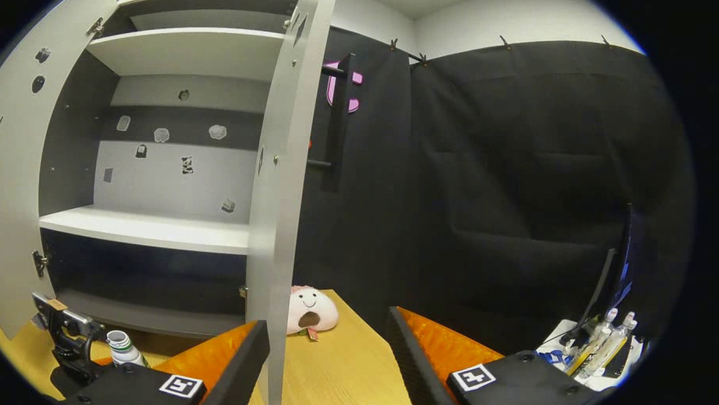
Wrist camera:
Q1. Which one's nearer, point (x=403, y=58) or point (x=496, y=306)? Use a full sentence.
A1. Of point (x=496, y=306) and point (x=403, y=58), the one nearer the lens is point (x=496, y=306).

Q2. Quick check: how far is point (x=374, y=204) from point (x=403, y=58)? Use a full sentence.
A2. The distance from point (x=374, y=204) to point (x=403, y=58) is 0.898 meters.

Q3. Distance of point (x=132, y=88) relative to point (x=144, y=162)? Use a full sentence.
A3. Measured point to point, point (x=144, y=162) and point (x=132, y=88) are 0.259 meters apart.

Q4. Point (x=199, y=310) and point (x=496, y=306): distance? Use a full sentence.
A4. Going straight from point (x=199, y=310) to point (x=496, y=306) covers 0.967 meters.

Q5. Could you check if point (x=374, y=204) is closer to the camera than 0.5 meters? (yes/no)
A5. No.

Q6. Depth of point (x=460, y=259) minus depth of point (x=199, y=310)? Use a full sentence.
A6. Along the optical axis, point (x=460, y=259) is offset behind point (x=199, y=310) by 0.514 meters.

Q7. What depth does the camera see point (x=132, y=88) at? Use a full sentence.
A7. The distance between the lens and point (x=132, y=88) is 0.397 meters.

